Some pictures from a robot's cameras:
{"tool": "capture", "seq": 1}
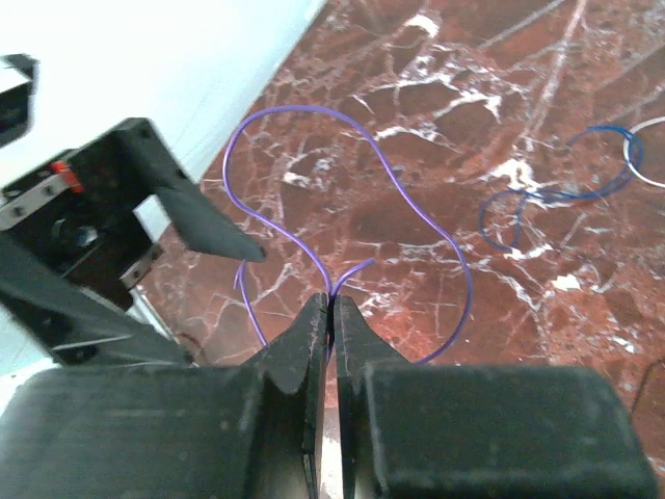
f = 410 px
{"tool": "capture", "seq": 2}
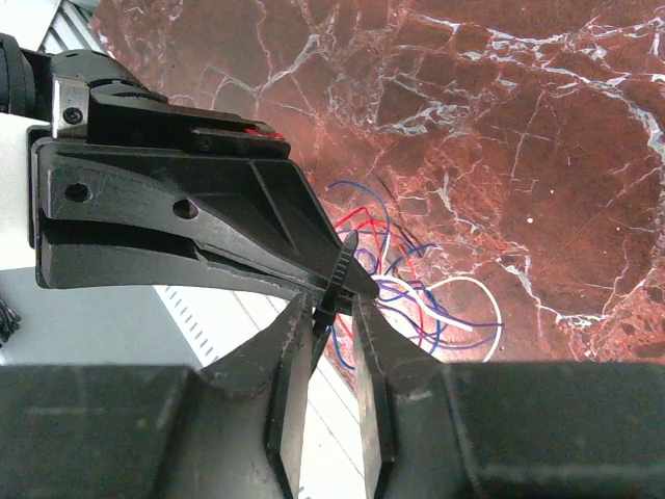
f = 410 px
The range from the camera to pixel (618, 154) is 0.272 meters.
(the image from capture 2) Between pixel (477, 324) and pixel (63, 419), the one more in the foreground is pixel (63, 419).
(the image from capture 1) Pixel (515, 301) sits 0.377 meters from the camera.
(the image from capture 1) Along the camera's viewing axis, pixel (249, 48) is 0.717 meters out.
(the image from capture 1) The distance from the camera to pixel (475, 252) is 0.414 meters.
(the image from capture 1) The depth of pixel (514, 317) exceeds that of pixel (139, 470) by 0.344 meters.
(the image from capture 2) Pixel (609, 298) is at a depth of 0.277 meters.
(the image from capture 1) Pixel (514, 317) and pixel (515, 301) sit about 0.015 meters from each other.
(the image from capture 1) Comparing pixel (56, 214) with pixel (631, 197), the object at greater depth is pixel (631, 197).
